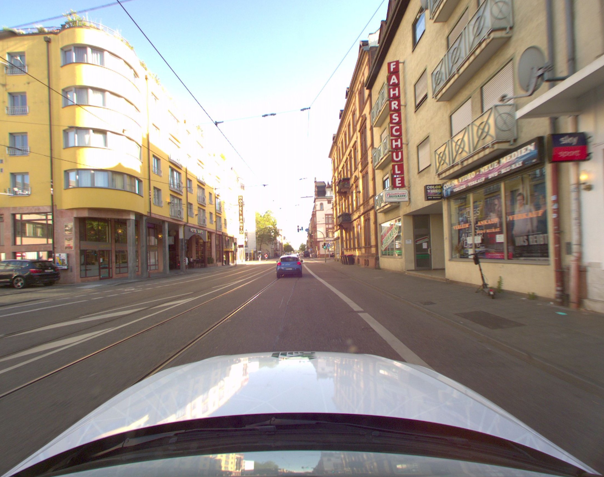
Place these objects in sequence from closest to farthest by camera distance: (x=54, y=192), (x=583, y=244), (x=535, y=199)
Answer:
(x=583, y=244)
(x=535, y=199)
(x=54, y=192)

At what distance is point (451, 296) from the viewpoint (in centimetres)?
796

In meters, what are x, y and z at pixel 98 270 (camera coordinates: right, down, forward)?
(-15.32, 2.40, 19.32)

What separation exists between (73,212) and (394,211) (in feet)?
68.6

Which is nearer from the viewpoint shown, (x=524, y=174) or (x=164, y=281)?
(x=524, y=174)

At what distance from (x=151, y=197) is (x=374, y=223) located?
18.2 m

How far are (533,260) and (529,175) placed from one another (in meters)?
2.33

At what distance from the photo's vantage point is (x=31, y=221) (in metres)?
18.9

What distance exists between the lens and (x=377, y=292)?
10149 millimetres

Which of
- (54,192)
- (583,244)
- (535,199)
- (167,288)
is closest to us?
(583,244)

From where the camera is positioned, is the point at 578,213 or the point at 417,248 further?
the point at 417,248

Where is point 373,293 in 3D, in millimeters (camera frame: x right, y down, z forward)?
(2603, 2035, 9892)

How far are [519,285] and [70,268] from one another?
77.2ft

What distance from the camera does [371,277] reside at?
14.7m

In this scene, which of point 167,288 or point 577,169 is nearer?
point 577,169

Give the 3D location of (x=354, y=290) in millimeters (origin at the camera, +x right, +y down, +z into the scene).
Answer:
(2116, 2110, 11007)

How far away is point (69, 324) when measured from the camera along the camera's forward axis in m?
6.38

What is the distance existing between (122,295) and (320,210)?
6710 cm

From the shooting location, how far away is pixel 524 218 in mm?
7537

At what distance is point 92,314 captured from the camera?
7.73 meters

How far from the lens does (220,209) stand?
137ft

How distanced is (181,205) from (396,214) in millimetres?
21776

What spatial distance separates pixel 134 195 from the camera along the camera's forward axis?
63.2 feet
